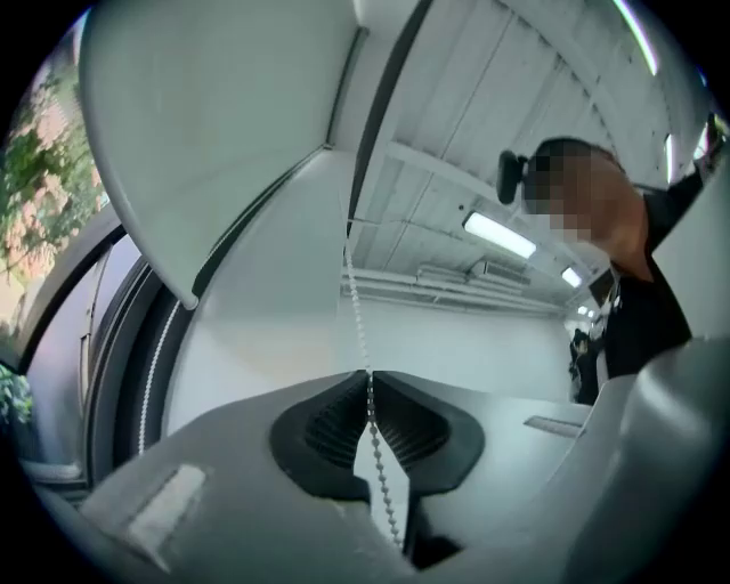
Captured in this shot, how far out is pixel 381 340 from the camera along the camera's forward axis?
6.294 ft

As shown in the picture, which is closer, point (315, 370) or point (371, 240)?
point (315, 370)

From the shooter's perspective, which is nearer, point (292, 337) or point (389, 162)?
point (292, 337)

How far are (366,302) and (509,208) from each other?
6.131 ft

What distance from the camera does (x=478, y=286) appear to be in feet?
7.09

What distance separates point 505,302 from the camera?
240.3 cm

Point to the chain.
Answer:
[358,319]

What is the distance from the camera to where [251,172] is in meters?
0.30

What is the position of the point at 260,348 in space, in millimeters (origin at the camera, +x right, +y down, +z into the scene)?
(-145, 82, 209)

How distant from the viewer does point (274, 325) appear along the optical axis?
233mm

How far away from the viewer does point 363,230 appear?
5.742ft

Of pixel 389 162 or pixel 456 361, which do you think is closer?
pixel 389 162

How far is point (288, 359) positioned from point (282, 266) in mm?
170

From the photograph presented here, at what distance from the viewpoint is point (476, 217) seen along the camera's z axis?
1.27 meters

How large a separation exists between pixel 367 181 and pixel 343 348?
5.126 ft

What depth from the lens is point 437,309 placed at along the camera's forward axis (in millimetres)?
2368

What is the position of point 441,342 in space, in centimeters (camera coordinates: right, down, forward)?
(99.7, 70.2, 209.1)

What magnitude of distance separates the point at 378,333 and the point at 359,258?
3.023 feet
